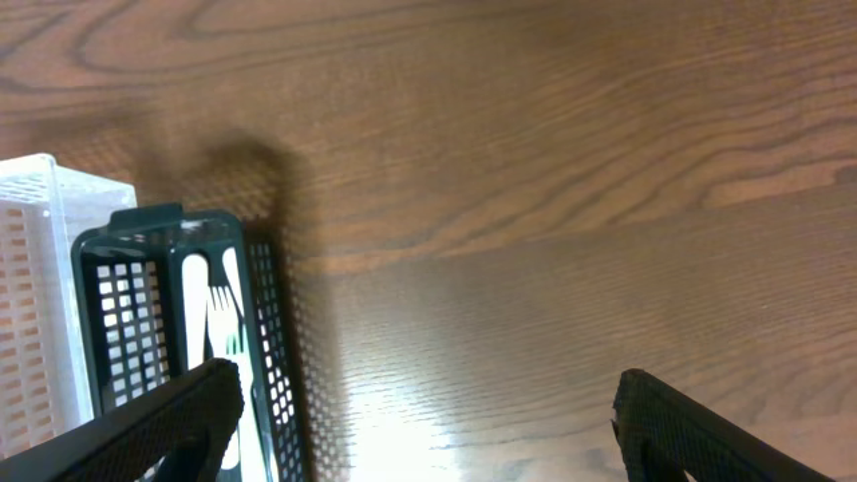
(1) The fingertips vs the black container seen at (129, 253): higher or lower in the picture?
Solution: In the picture, the fingertips appear lower than the black container seen at (129, 253).
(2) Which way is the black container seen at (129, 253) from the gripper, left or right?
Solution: Should be left.
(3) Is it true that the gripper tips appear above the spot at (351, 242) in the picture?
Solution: No.
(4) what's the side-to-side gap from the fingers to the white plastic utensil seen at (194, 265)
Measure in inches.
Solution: Around 8.0 in left.
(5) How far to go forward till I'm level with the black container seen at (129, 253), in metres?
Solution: Close to 0.234 m.
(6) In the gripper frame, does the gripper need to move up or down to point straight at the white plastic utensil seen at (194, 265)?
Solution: It's down.
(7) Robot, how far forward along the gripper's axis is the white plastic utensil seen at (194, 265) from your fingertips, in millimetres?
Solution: 264 mm.
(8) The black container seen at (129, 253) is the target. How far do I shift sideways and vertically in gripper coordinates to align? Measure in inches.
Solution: It's 9.3 in left and 3.2 in down.
